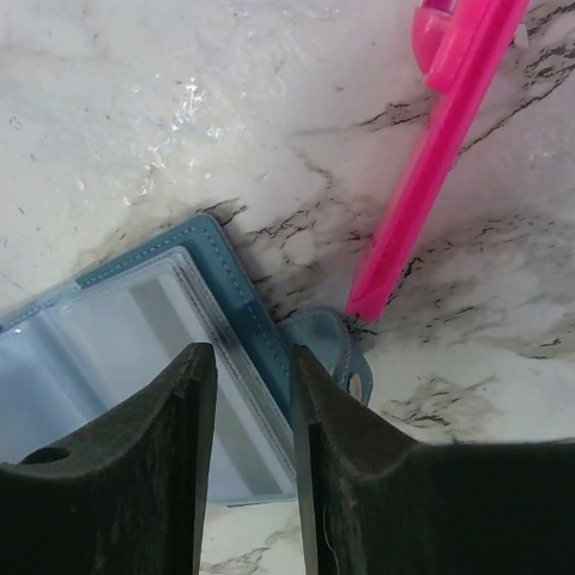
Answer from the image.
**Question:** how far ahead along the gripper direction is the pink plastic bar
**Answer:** 15 millimetres

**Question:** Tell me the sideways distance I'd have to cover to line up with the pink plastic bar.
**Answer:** 41 millimetres right

